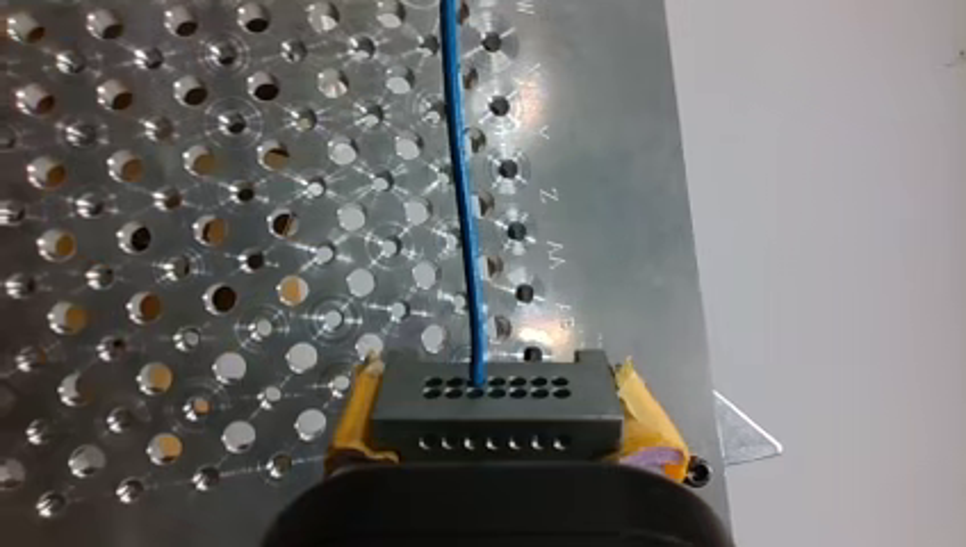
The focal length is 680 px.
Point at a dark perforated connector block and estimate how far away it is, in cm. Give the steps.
Position in the image: (541, 415)
Opposite edges: (377, 405), (620, 405)
Size in the image = 620 - 377 = 243 px
True size ≈ 4.0 cm
Distance = focal length · true size / size in the image = 680 · 4.0 / 243 = 11.2 cm
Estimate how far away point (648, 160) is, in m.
0.23
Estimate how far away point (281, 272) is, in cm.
20.3
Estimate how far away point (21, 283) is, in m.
0.19
